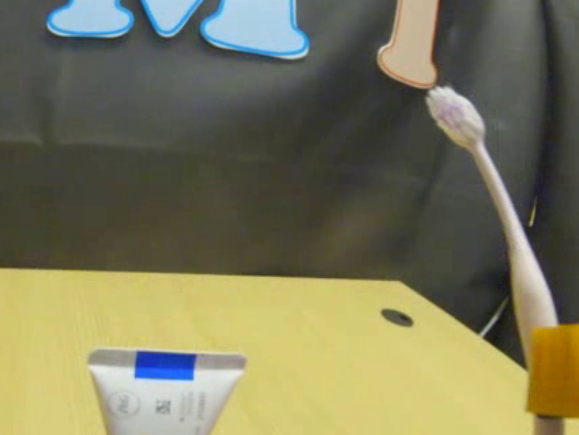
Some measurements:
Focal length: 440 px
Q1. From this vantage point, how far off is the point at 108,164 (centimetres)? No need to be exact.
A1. 59 centimetres

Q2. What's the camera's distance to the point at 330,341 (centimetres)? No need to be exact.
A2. 56 centimetres

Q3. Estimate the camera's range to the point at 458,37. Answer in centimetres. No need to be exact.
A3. 69 centimetres

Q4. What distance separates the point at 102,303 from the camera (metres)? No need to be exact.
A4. 0.50 metres

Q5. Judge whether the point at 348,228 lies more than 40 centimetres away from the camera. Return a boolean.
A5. true

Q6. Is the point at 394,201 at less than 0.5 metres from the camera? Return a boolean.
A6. false

